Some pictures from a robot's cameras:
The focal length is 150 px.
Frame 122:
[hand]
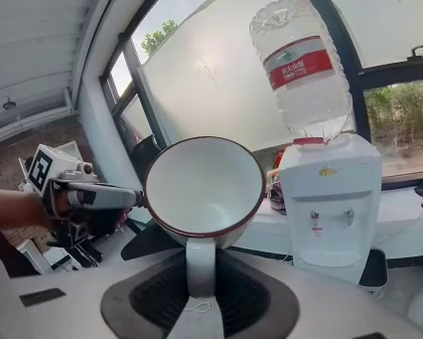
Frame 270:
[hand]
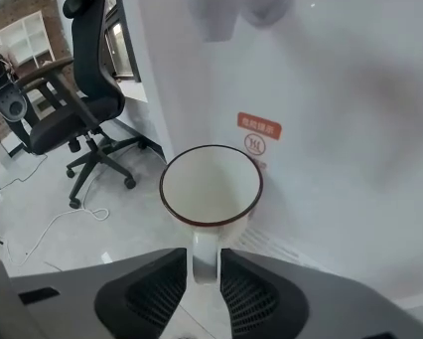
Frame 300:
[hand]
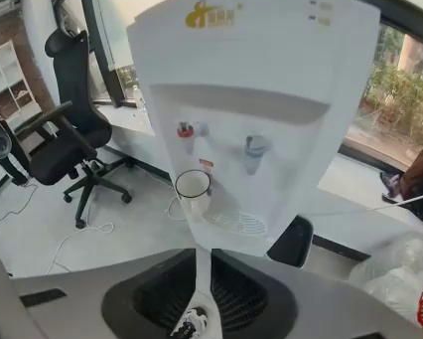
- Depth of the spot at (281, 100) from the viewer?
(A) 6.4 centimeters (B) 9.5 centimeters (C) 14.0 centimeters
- (C) 14.0 centimeters
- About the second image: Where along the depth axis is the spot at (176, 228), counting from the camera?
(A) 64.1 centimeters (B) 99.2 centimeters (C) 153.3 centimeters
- (A) 64.1 centimeters
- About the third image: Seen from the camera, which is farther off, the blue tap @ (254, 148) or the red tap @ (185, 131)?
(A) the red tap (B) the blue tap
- (A) the red tap
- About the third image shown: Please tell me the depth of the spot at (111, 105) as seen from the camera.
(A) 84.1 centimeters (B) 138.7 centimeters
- (B) 138.7 centimeters
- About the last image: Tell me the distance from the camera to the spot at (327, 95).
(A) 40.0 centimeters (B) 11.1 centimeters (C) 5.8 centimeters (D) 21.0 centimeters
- (B) 11.1 centimeters
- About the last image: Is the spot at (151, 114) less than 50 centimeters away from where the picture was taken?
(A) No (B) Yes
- (B) Yes
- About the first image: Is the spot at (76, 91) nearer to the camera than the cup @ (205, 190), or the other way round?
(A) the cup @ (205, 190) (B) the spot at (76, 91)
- (A) the cup @ (205, 190)
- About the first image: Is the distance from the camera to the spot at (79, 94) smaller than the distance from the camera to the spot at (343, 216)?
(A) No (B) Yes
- (A) No
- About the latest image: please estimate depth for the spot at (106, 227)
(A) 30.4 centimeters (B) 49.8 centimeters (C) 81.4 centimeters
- (C) 81.4 centimeters
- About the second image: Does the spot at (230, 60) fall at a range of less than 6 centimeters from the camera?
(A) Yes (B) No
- (B) No
